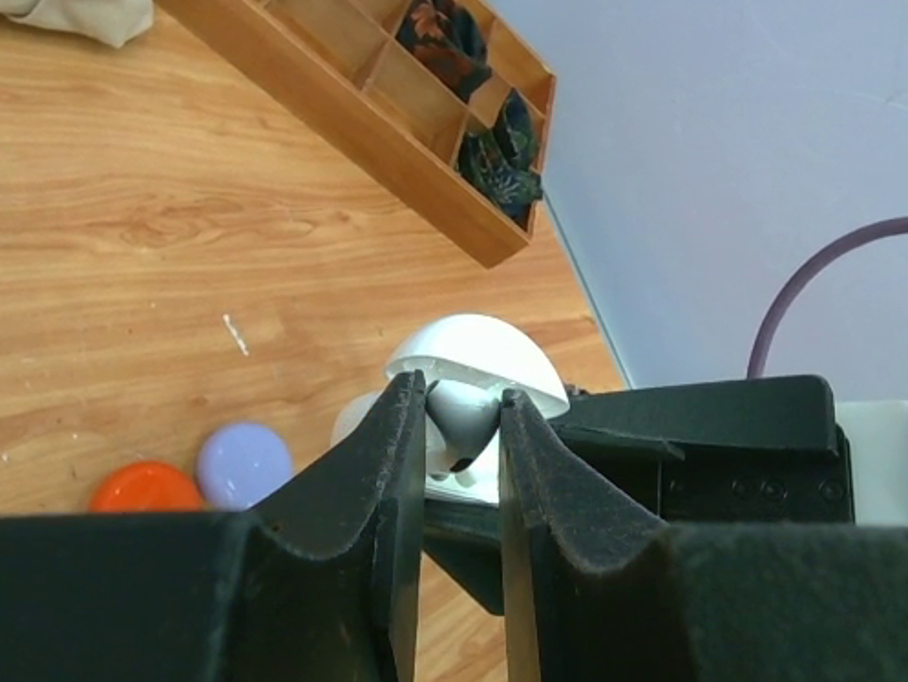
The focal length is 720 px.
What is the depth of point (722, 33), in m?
0.68
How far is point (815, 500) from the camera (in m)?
0.19
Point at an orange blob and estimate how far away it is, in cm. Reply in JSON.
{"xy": [145, 485], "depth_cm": 31.7}
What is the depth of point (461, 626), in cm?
43.0
